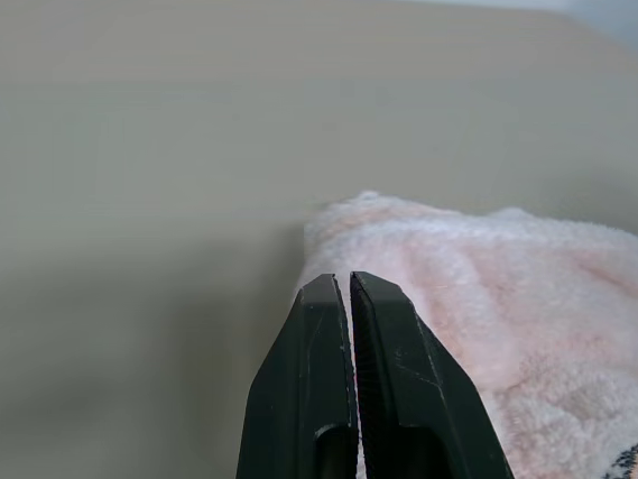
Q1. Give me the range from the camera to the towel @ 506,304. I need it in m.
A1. From the viewpoint of this photo, the towel @ 506,304 is 0.15 metres away.

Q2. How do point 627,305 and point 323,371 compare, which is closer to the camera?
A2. In this photo, of point 627,305 and point 323,371, the one closer to the camera is point 323,371.

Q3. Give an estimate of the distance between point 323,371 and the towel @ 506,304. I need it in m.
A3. A straight line from point 323,371 to the towel @ 506,304 would be 0.10 metres long.

